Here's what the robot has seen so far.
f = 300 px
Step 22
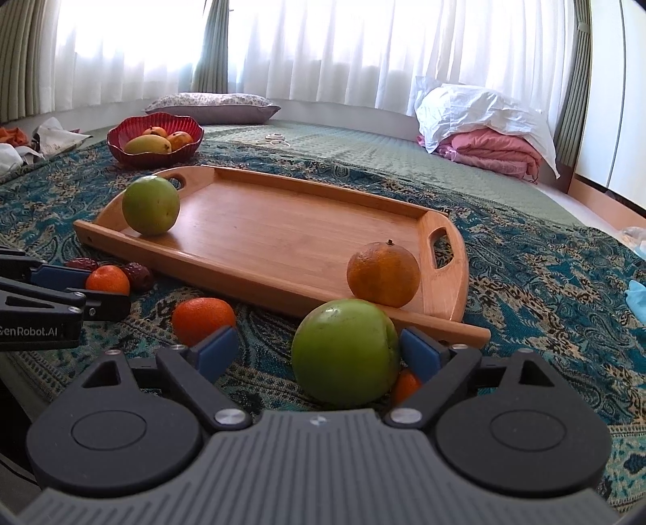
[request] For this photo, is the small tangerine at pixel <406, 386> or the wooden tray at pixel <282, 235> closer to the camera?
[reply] the small tangerine
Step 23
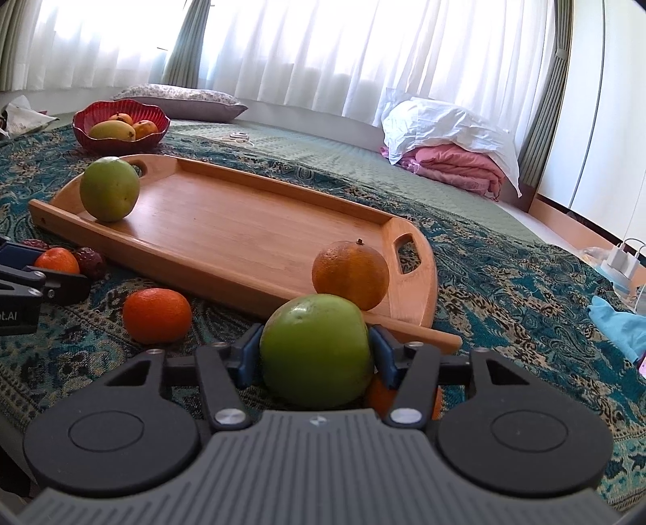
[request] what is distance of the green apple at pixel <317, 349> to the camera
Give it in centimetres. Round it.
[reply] approx. 11 cm
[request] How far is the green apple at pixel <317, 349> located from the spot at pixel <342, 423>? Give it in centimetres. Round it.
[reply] approx. 5 cm
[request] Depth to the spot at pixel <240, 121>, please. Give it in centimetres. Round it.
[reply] approx. 156 cm
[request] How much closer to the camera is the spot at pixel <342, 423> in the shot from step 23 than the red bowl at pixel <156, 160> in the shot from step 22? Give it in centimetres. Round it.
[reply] 44 cm
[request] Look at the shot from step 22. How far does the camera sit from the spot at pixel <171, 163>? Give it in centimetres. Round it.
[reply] approx. 53 cm
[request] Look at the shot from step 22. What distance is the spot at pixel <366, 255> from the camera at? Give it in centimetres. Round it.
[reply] approx. 20 cm
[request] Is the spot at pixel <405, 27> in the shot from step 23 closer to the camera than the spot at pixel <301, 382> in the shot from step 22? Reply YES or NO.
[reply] NO
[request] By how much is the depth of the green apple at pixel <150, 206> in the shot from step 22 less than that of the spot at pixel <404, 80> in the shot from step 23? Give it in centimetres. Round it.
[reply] 121 cm
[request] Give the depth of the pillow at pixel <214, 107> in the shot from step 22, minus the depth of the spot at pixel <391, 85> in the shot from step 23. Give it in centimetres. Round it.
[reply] -22 cm
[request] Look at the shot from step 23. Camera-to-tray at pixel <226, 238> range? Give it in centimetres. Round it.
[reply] approx. 26 cm
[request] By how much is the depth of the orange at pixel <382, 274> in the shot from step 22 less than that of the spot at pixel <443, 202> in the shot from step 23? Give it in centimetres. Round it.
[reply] 62 cm
